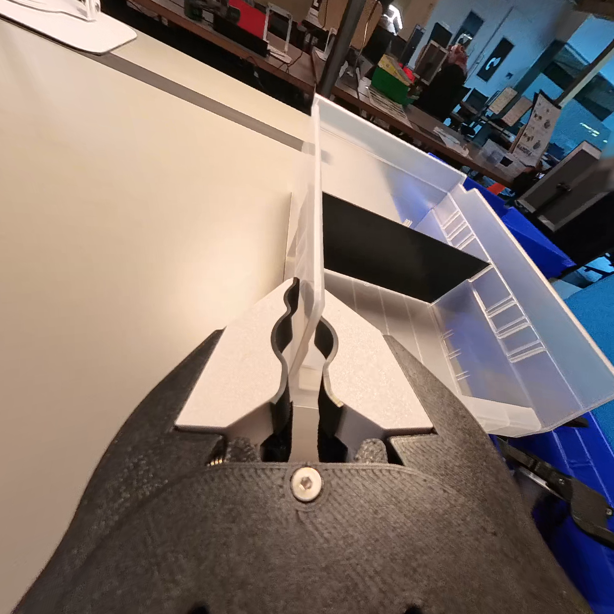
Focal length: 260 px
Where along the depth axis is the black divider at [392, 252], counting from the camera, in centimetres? 24.9
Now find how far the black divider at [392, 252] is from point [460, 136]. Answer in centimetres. 260.6
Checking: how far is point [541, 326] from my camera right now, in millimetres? 208
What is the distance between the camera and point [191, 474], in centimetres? 5.5
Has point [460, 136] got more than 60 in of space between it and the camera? Yes.
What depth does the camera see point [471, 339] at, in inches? 10.1
